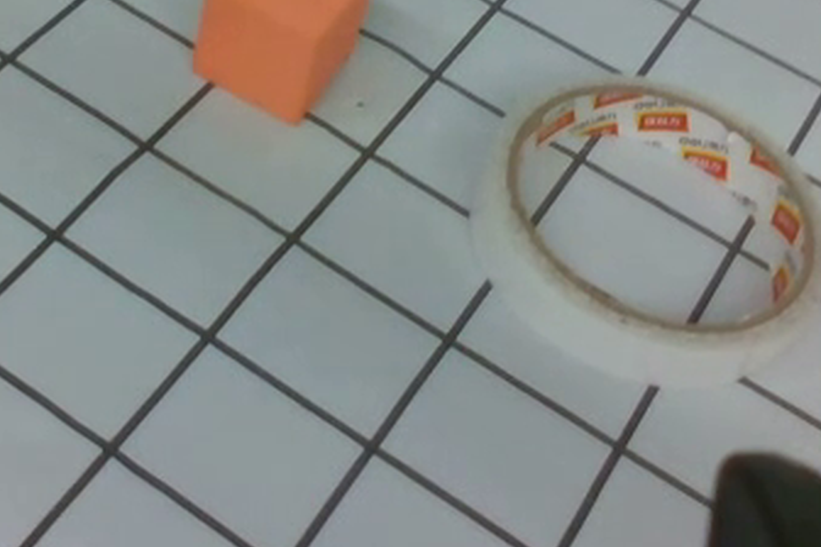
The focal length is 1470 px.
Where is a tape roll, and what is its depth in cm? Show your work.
Location: (636, 345)
Opposite edges: (488, 171), (819, 297)
Size in pixels = √((819 - 488)² + (297 - 171)²) = 354 px
Real size ≈ 9.2 cm
Distance = focal length × real size / size in pixels = 1470 × 9.2 / 354 = 38.2 cm
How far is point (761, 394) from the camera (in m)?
0.390
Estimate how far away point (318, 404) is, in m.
0.367
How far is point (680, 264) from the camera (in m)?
0.413
